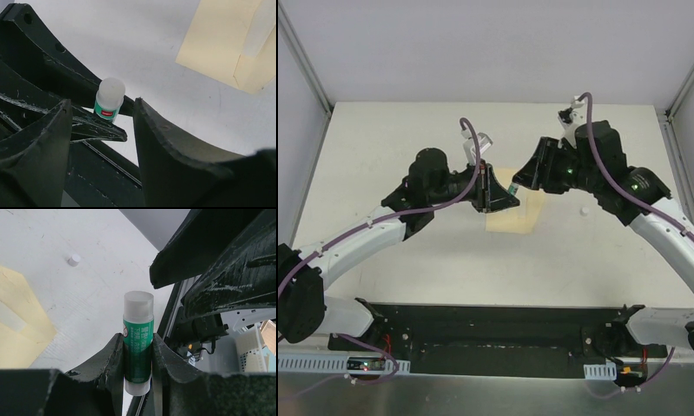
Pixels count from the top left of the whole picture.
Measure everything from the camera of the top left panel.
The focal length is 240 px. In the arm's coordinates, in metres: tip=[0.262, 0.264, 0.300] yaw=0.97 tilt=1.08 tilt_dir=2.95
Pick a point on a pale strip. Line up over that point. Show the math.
Pale strip: at (271, 9)
Where the gripper would land: (119, 102)
Error right in the image ≈ 0.078 m
Error up in the image ≈ 0.118 m
Image right, in the arm's axes = (cos(yaw), sin(yaw)) = (cos(0.97), sin(0.97)) = (0.565, 0.825)
Image up, in the arm's axes = (-sin(yaw), cos(yaw)) = (-0.825, 0.565)
Move = error right · image right + error up · image up = 0.078 · (0.565, 0.825) + 0.118 · (-0.825, 0.565) = (-0.053, 0.131) m
Target = tip + move = (0.262, 0.264) + (-0.053, 0.131) = (0.209, 0.395) m
Distance to move = √((-0.053)² + 0.131²) = 0.141 m
Lined up before moving (within 0.02 m)? 0.141 ≥ 0.02, so no
